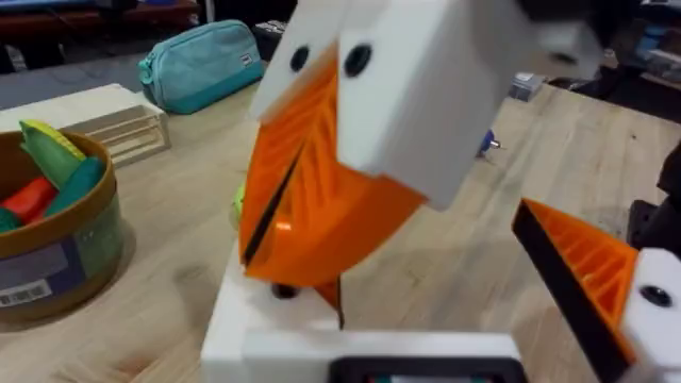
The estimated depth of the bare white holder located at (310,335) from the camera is 10.1 centimetres.
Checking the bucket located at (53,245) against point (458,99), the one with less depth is point (458,99).
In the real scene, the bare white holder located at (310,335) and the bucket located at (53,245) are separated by 24.3 centimetres, point to point.
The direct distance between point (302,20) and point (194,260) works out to 26.7 centimetres.
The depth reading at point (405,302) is 35.0 centimetres.
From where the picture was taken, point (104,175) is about 28.9 centimetres away.
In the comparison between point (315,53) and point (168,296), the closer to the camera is point (315,53).
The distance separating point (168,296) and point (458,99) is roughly 30.3 centimetres.
